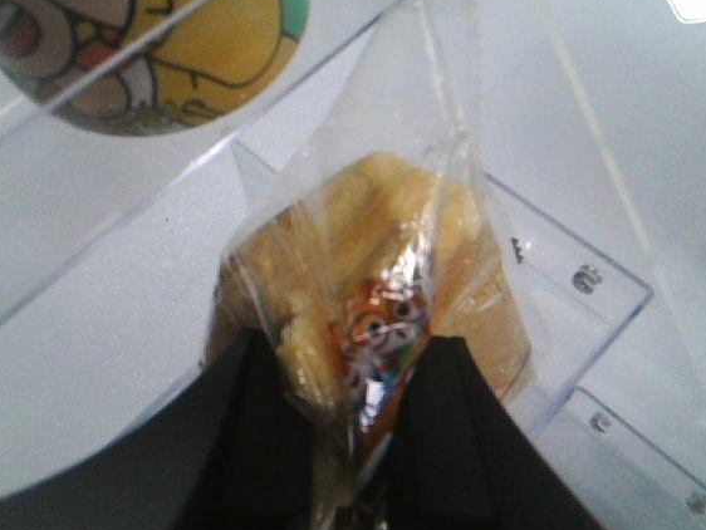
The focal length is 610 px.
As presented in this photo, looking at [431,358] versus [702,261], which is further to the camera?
[702,261]

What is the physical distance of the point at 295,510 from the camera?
0.246 feet

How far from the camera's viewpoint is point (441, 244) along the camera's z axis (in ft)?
0.38

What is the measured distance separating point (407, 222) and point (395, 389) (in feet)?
0.09

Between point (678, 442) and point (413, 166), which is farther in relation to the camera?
point (678, 442)

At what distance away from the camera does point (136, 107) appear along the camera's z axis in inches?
4.42

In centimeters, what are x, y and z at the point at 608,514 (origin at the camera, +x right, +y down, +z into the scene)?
(10.7, 10.4, 26.4)

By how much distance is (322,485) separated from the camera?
0.10 meters

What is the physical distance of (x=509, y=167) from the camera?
1.126ft

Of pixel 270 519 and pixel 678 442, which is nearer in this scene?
pixel 270 519

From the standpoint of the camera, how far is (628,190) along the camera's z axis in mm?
329

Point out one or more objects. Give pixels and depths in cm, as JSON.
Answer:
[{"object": "bread", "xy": [378, 289], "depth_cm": 10.0}]

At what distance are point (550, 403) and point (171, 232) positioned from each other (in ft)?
0.70

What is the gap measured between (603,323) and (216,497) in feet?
0.86

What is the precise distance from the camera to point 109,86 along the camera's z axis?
0.11 meters

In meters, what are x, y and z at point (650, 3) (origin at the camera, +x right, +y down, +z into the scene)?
(0.188, -0.166, 0.386)

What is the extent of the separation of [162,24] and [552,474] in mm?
88

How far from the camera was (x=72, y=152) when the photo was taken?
373mm
